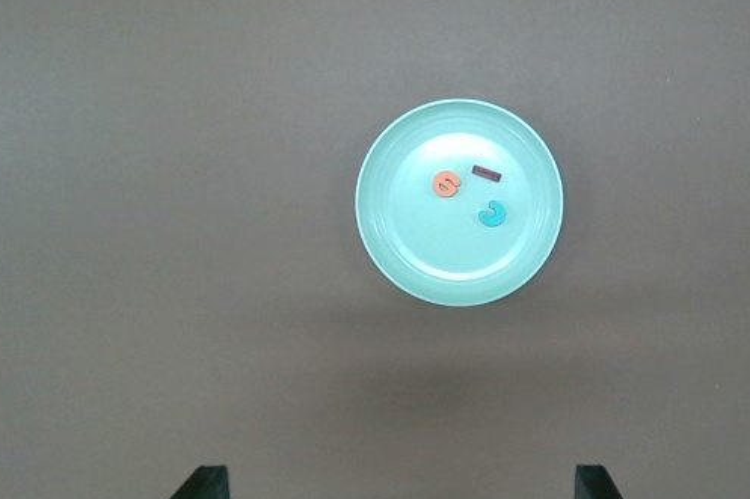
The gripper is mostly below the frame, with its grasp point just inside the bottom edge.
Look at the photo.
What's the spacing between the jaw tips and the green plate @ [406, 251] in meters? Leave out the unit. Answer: 0.424
